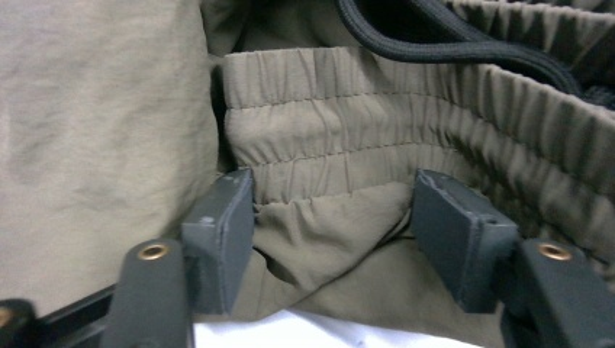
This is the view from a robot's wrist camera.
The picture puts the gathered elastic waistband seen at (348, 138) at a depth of 10 cm.
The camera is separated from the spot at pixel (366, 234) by 10 cm.
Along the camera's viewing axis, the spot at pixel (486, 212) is 7 cm out.
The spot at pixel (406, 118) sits 10 cm from the camera.
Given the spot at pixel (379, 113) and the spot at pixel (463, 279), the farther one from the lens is the spot at pixel (379, 113).
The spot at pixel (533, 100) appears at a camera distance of 8 cm.
